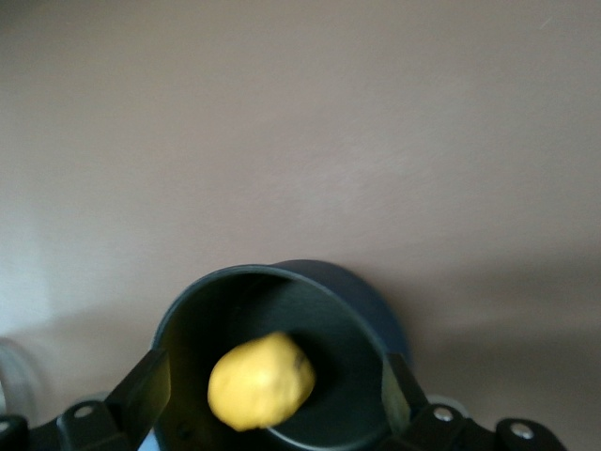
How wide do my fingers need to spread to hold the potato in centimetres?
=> 7.5
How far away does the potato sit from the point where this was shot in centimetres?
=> 23.9
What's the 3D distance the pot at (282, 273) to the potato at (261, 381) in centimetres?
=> 8.4
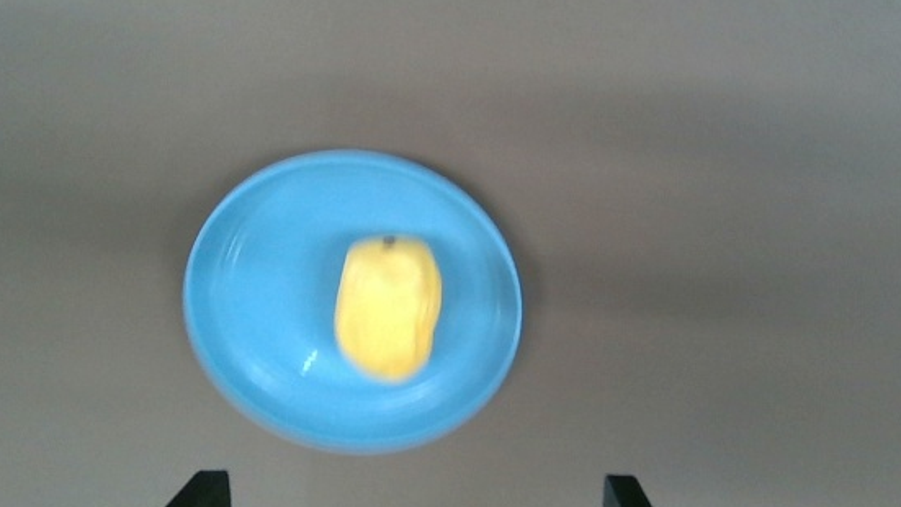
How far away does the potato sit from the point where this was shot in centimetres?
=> 35.1
